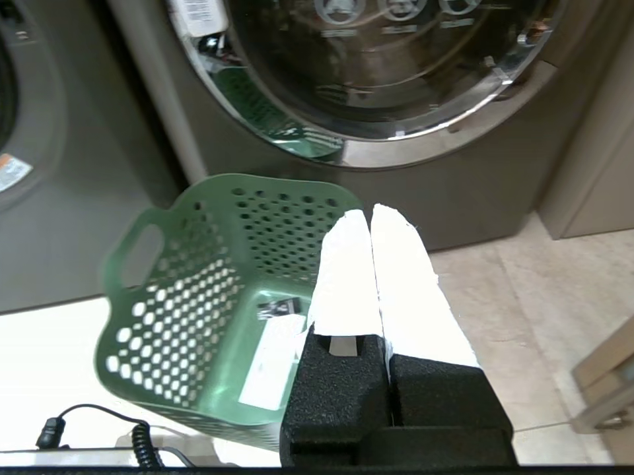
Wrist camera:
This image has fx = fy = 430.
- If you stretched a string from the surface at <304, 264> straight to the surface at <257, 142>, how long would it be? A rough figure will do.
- Around 28 centimetres, point to point.
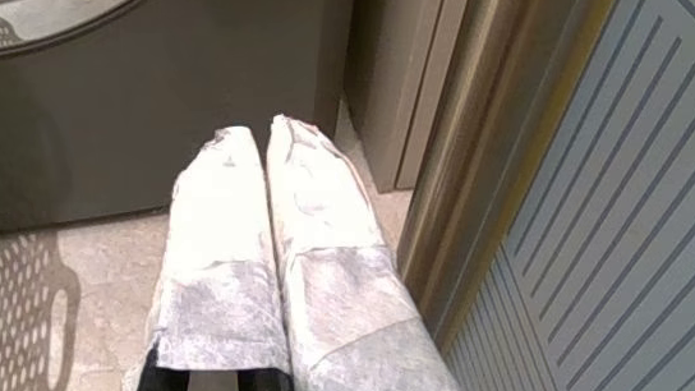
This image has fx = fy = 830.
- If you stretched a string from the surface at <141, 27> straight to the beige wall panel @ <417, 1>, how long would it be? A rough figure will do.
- Around 25 centimetres, point to point.
